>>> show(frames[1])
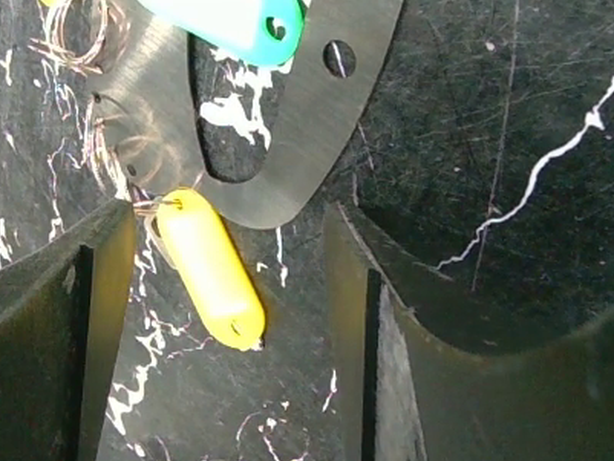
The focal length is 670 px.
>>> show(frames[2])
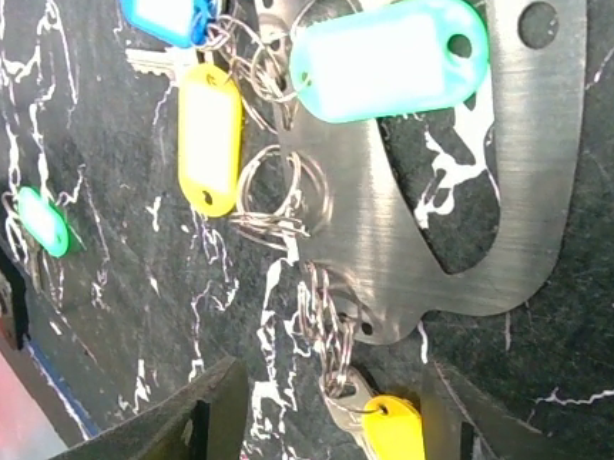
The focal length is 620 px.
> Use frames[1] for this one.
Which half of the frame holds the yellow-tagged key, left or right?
Left
